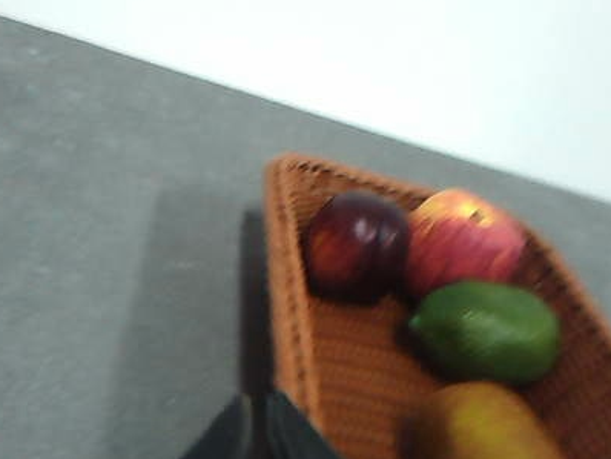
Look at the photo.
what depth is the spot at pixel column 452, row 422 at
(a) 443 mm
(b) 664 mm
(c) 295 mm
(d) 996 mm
c
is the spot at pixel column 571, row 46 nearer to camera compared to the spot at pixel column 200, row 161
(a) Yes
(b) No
b
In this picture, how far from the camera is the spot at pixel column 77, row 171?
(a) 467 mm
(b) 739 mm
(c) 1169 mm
a
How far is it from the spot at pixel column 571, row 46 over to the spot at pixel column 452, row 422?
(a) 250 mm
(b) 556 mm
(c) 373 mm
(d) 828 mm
b
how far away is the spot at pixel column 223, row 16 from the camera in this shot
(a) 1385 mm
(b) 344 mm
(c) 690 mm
c
